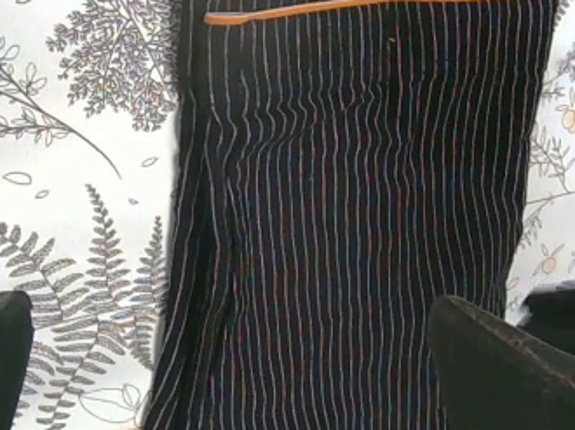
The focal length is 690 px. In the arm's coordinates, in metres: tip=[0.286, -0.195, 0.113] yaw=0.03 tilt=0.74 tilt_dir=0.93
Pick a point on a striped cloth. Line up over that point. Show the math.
Striped cloth: at (359, 112)
Going straight down, the gripper lands at: (93, 202)
Offset right in the image ≈ 0.101 m
Offset up in the image ≈ 0.024 m
Image right, in the arm's axes = (cos(yaw), sin(yaw)) = (cos(0.03), sin(0.03)) = (1.000, 0.030)
Image up, in the arm's axes = (-sin(yaw), cos(yaw)) = (-0.030, 1.000)
Move = offset right × image right + offset up × image up = 0.101 × (1.000, 0.030) + 0.024 × (-0.030, 1.000) = (0.100, 0.027) m
Target = tip + move = (0.286, -0.195) + (0.100, 0.027) = (0.386, -0.168) m
Length of the move = √(0.100² + 0.027²) = 0.104 m
Lined up before the move (within 0.02 m)? 0.104 ≥ 0.02, so no
